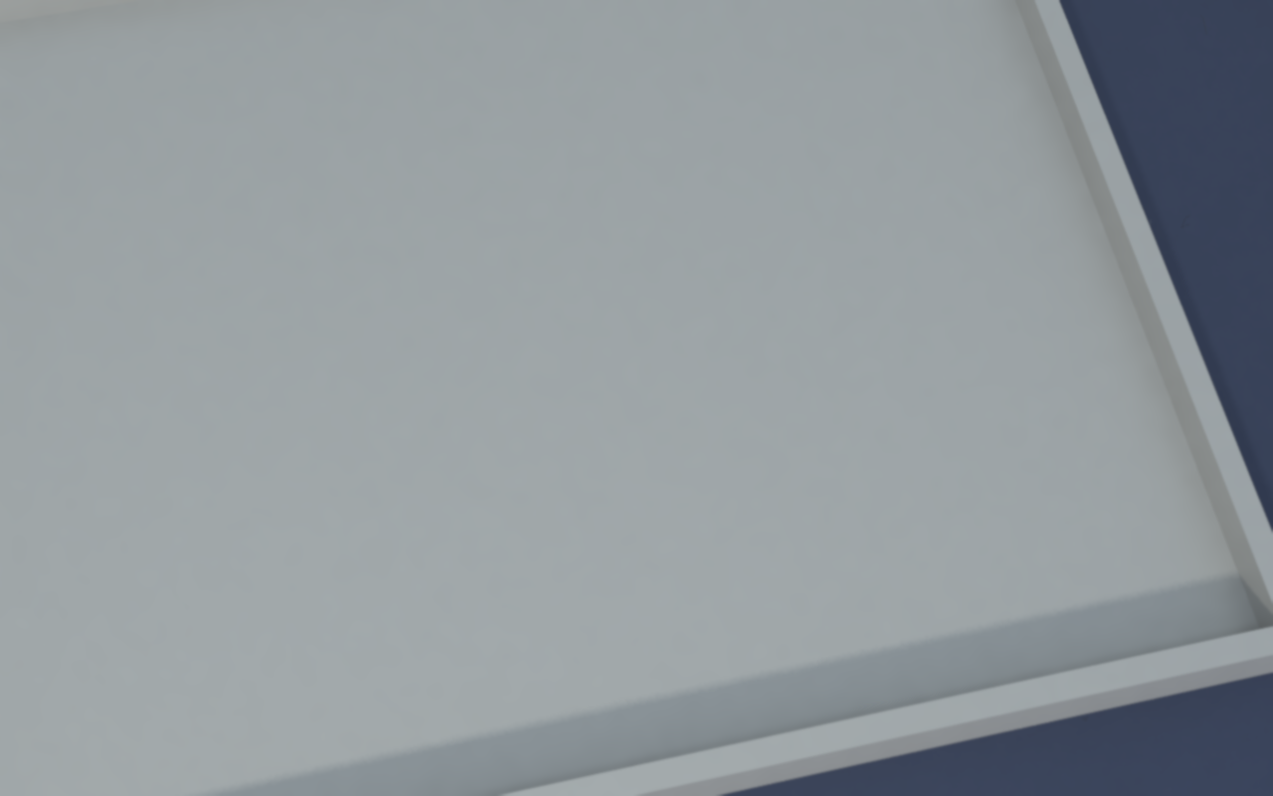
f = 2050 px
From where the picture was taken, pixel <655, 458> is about 37.2 centimeters away.
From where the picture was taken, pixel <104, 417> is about 37.0 centimeters away.
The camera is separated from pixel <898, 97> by 41.0 centimeters.
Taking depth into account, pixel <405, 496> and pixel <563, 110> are 8.8 centimeters apart.
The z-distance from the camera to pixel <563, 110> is 40.5 centimeters.
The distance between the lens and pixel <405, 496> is 36.6 centimeters.
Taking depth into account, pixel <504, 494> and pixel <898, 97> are 11.6 centimeters apart.
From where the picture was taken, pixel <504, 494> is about 36.7 centimeters away.
